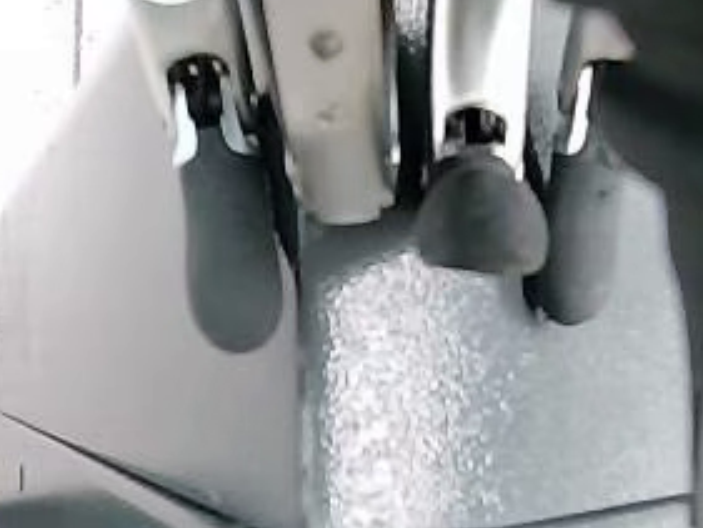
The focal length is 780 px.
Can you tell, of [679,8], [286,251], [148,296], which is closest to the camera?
[679,8]

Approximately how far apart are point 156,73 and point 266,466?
0.194 feet

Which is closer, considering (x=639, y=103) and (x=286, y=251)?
(x=639, y=103)

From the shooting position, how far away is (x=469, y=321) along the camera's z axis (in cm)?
12.5

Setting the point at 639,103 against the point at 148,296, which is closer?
the point at 639,103

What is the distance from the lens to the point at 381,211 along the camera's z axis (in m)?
0.120

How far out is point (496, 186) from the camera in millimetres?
108

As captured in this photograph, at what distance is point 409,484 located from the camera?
117mm

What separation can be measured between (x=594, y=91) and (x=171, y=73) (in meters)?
0.065

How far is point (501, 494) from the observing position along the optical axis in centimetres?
12.3

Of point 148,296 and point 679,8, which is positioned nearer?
point 679,8

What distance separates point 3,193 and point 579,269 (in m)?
0.501

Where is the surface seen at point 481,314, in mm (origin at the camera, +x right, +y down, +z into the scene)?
(21, 8, 126)

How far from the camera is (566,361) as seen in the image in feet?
0.435

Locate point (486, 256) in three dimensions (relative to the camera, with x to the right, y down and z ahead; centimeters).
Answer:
(1.9, -0.1, 10.8)

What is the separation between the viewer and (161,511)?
15.9 centimetres

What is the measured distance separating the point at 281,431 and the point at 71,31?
0.528 meters

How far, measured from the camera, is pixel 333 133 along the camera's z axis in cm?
10.3

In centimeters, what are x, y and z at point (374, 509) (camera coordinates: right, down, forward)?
(0.3, 3.7, 11.4)

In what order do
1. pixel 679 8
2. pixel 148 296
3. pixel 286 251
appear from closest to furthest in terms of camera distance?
pixel 679 8, pixel 286 251, pixel 148 296

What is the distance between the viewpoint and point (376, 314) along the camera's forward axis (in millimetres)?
119

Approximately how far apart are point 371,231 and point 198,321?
29mm

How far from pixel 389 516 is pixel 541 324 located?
42 millimetres
